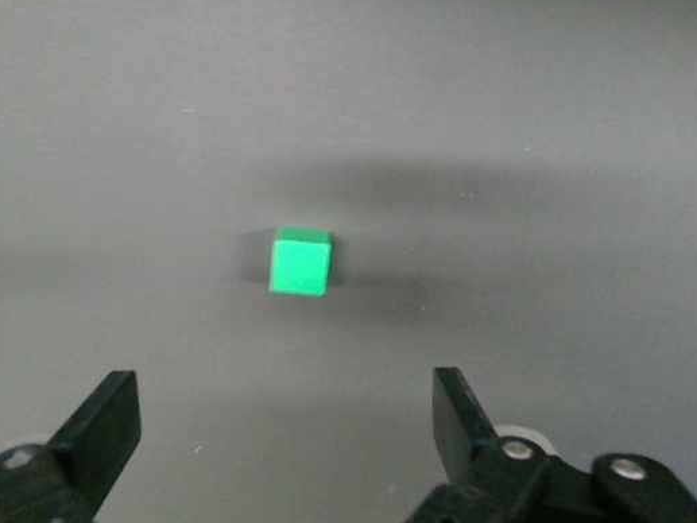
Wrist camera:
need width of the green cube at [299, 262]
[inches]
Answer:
Just about 1.5in.
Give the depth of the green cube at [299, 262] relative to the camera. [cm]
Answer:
Estimated at 34.2cm.
